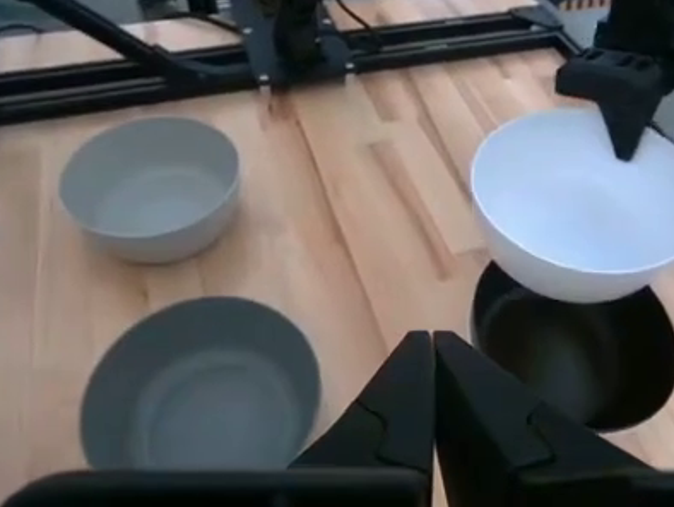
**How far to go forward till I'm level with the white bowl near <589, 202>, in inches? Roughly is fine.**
About 12 inches

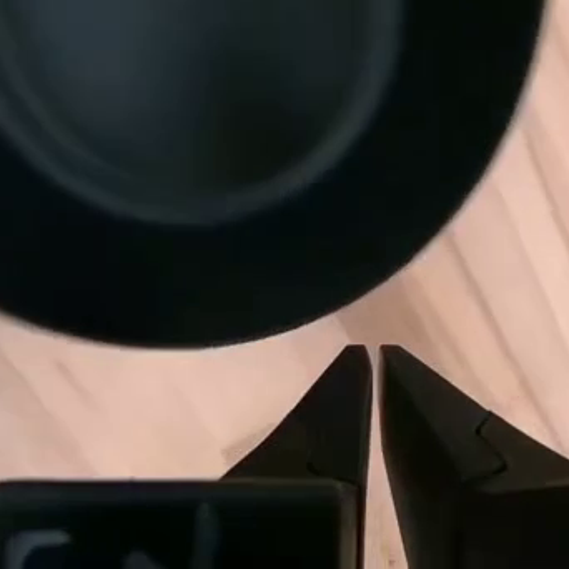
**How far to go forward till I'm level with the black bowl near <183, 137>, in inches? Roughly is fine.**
About 3 inches

